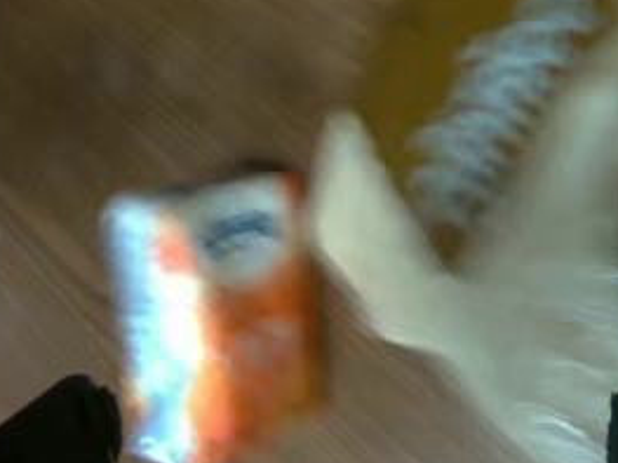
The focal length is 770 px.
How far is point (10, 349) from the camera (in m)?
0.349
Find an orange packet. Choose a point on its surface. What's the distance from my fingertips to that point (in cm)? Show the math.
Where the fingertips would meet: pixel (377, 420), depth ≈ 9.5 cm
Orange packet: pixel (210, 259), depth ≈ 19.1 cm
Forward = object depth − fingertip depth = 19.1 − 9.5 = 9.6 cm
Right of the fingertips ≈ -4.2 cm
Down from the fingertips ≈ -0.5 cm
Total distance = √(forward² + right² + down²) = √(9.6² + (-4.2)² + (-0.5)²) = 10.5 cm
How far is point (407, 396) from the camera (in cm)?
21.4
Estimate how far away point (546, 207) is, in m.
0.178
